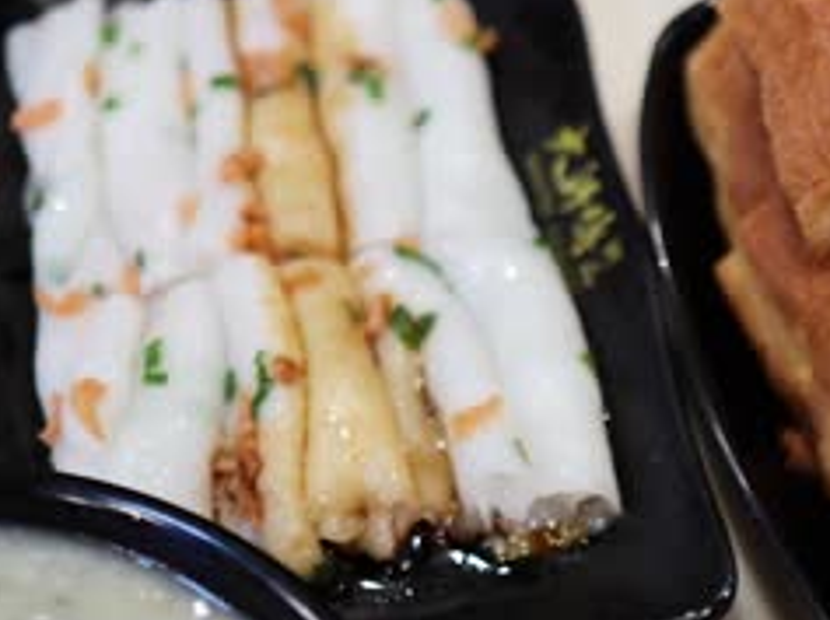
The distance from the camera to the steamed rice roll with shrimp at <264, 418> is 48.4 cm.
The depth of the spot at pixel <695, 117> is 51.7 cm.
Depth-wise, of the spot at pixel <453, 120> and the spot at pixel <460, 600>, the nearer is the spot at pixel <460, 600>.
